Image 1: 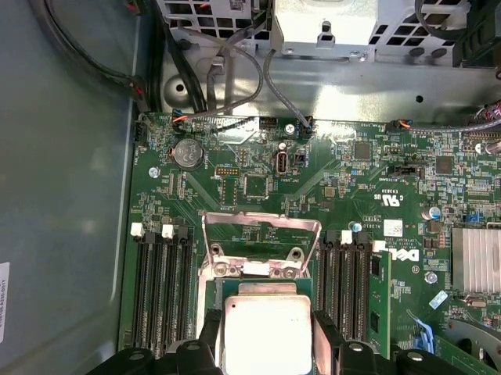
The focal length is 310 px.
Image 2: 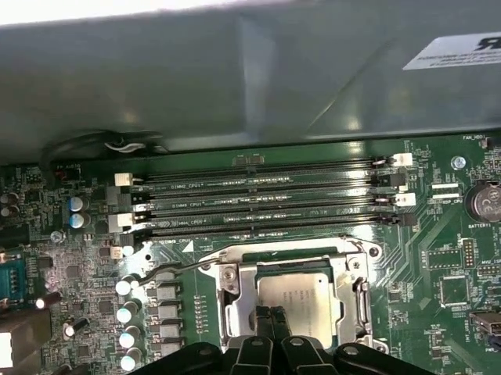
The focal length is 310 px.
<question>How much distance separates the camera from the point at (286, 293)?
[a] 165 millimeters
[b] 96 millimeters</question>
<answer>a</answer>
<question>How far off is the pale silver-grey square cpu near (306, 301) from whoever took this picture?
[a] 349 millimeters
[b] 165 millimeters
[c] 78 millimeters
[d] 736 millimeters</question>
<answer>b</answer>
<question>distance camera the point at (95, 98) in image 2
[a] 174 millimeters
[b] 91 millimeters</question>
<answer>b</answer>
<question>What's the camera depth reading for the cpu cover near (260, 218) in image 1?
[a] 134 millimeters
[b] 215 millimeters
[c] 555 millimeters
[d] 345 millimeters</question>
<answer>b</answer>
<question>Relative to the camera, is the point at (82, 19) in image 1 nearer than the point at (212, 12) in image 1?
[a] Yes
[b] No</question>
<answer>a</answer>
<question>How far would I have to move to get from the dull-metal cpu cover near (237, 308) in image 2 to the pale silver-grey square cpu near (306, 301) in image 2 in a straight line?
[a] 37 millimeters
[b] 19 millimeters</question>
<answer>a</answer>
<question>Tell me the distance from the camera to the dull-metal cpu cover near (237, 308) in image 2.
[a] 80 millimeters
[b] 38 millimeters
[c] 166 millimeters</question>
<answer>c</answer>
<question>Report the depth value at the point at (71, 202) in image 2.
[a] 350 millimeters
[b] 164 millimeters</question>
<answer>b</answer>
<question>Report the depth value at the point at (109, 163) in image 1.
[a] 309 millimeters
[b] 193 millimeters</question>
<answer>b</answer>
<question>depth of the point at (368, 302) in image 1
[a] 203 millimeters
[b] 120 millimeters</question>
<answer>a</answer>
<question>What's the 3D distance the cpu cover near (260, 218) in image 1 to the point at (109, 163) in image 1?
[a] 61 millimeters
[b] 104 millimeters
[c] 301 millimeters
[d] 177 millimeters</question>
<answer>b</answer>
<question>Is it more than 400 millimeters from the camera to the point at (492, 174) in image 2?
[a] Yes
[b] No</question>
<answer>b</answer>
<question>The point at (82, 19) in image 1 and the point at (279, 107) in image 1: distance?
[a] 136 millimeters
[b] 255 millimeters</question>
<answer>a</answer>
